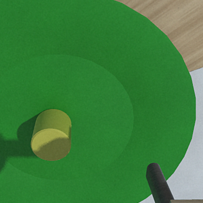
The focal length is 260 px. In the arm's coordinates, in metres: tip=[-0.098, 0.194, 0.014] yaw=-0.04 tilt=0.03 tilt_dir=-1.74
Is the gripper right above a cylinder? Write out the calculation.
Cylinder: pixel (51, 135)
Where the gripper would land: (73, 92)
Gap right in the image ~ -0.016 m
Gap up in the image ~ -0.022 m
Image right, in the arm's axes = (cos(yaw), sin(yaw)) = (cos(-0.04), sin(-0.04)) = (0.999, -0.040)
Image up, in the arm's axes = (-sin(yaw), cos(yaw)) = (0.040, 0.999)
Move = gap right * image right + gap up * image up = -0.016 * (0.999, -0.040) + (-0.022) * (0.040, 0.999) = (-0.017, -0.021) m
Target = tip + move = (-0.098, 0.194) + (-0.017, -0.021) = (-0.115, 0.173) m
Distance to move = sqrt((-0.017)**2 + (-0.021)**2) = 0.027 m
Lined up (within 0.02 m)? 0.027 >= 0.02, so no
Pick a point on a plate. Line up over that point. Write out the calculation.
Plate: pixel (68, 73)
Where the gripper would land: (73, 92)
Gap right in the image ~ -0.003 m
Gap up in the image ~ 0.017 m
Image right, in the arm's axes = (cos(yaw), sin(yaw)) = (cos(-0.04), sin(-0.04)) = (0.999, -0.040)
Image up, in the arm's axes = (-sin(yaw), cos(yaw)) = (0.040, 0.999)
Move = gap right * image right + gap up * image up = -0.003 * (0.999, -0.040) + 0.017 * (0.040, 0.999) = (-0.002, 0.017) m
Target = tip + move = (-0.098, 0.194) + (-0.002, 0.017) = (-0.100, 0.211) m
Distance to move = sqrt((-0.002)**2 + 0.017**2) = 0.017 m
Lined up before moving (within 0.02 m)? 0.017 < 0.02, so yes
